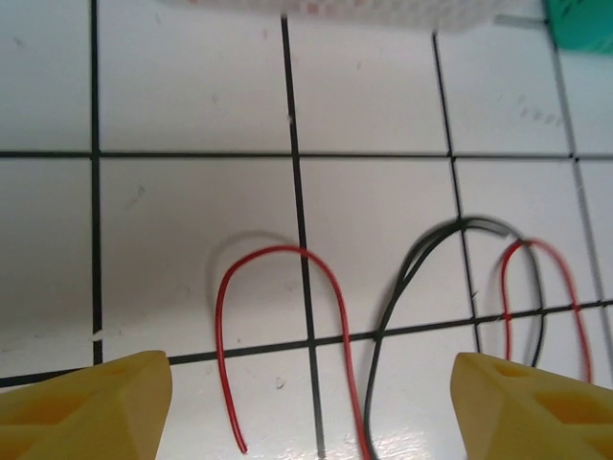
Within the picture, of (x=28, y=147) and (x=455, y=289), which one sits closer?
(x=28, y=147)

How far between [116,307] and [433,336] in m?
0.17

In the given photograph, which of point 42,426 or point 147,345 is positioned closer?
point 42,426

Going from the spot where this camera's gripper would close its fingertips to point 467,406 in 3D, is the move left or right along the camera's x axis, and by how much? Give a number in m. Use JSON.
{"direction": "right", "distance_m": 0.036}

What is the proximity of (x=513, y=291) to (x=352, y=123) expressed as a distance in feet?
0.47

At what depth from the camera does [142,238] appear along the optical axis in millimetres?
181

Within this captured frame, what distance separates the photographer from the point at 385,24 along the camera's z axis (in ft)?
0.75

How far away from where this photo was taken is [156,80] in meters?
0.19

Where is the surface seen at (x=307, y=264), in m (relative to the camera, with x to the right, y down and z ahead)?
(0.002, 0.017, 0.200)

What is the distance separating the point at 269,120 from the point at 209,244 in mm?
75

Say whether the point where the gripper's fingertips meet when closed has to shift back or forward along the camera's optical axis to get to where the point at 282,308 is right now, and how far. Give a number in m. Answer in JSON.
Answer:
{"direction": "forward", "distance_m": 0.100}

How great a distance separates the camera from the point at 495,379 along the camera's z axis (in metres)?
0.08

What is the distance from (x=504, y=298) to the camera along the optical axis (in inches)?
8.93

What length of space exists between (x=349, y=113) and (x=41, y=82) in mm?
157

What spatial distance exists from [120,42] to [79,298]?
0.13 meters

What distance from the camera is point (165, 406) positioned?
0.09 m

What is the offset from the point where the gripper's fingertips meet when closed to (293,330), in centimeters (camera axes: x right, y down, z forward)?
(-0.7, 1.6, 10.0)

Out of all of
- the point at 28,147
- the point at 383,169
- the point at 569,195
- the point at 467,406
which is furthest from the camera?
the point at 569,195

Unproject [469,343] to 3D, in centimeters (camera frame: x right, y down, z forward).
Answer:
(9.6, 6.4, 21.8)

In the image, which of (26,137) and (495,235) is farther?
(495,235)

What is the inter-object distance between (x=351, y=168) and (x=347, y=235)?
3.9 centimetres

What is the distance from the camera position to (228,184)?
196mm

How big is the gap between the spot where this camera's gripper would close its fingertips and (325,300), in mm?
106

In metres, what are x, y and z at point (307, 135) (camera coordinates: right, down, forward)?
(0.002, -0.054, 0.211)

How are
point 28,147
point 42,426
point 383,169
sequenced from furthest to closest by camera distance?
1. point 383,169
2. point 28,147
3. point 42,426

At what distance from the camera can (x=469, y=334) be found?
21.9 cm

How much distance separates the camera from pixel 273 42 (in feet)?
0.70
